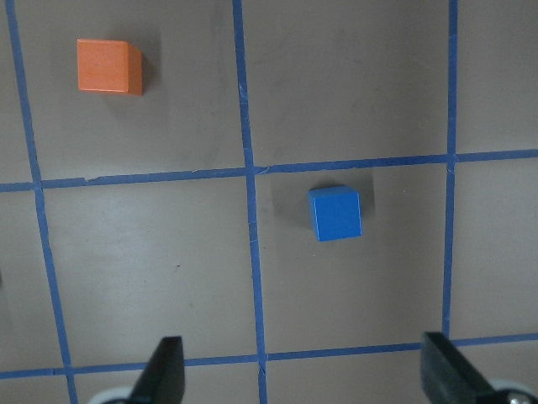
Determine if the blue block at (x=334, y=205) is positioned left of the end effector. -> nope
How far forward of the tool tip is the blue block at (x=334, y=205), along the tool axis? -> 25.7 cm
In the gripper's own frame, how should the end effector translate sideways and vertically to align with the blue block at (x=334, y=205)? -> right: 5.5 cm, up: 2.6 cm
